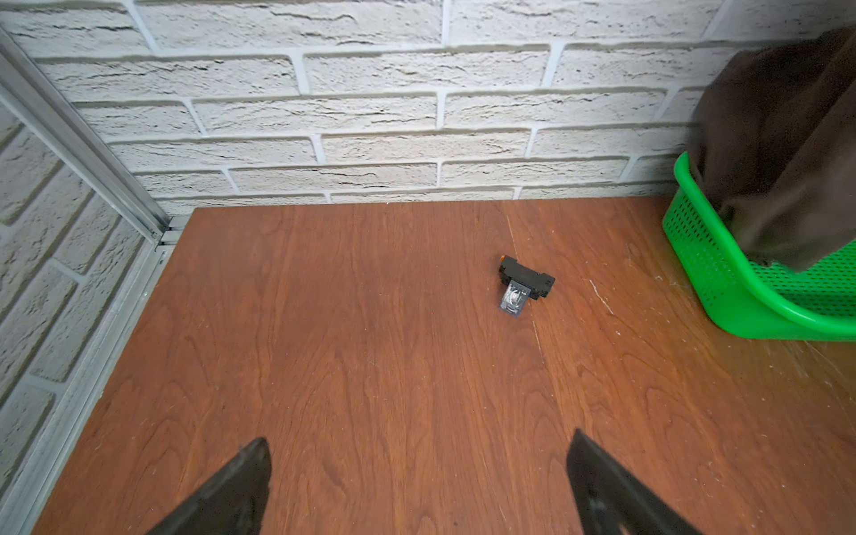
Is the green basket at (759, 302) less than 200 mm from the gripper's fingertips?
no
